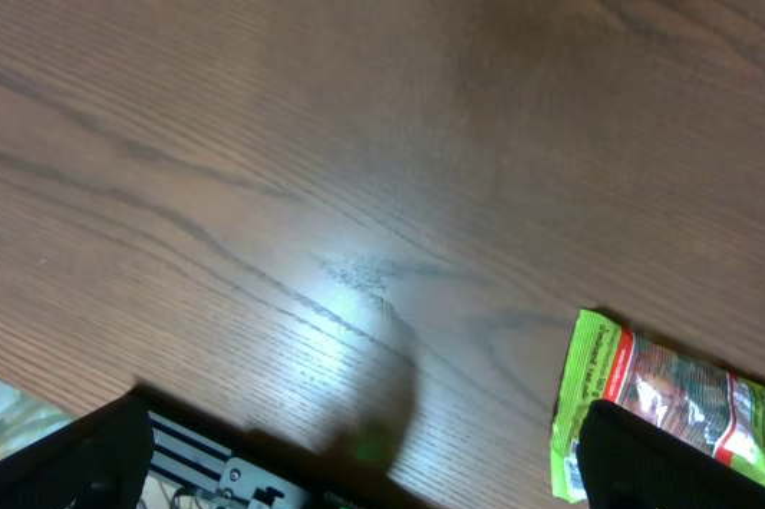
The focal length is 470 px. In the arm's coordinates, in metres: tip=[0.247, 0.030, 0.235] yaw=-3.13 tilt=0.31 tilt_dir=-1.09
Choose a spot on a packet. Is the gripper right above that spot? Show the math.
Packet: pixel (741, 422)
Going straight down, the gripper lands at: (409, 245)
Error right in the picture: about 0.215 m
Error up in the picture: about -0.101 m
Picture right, in the arm's axes = (cos(yaw), sin(yaw)) = (cos(-3.13), sin(-3.13)) = (-1.000, -0.012)
Picture up, in the arm's axes = (-sin(yaw), cos(yaw)) = (0.012, -1.000)
Move = error right * picture right + error up * picture up = 0.215 * (-1.000, -0.012) + (-0.101) * (0.012, -1.000) = (-0.216, 0.098) m
Goal = tip + move = (0.247, 0.030) + (-0.216, 0.098) = (0.031, 0.128) m
Distance to move = sqrt((-0.216)^2 + 0.098^2) = 0.237 m
Lined up (within 0.02 m)? 0.237 >= 0.02, so no
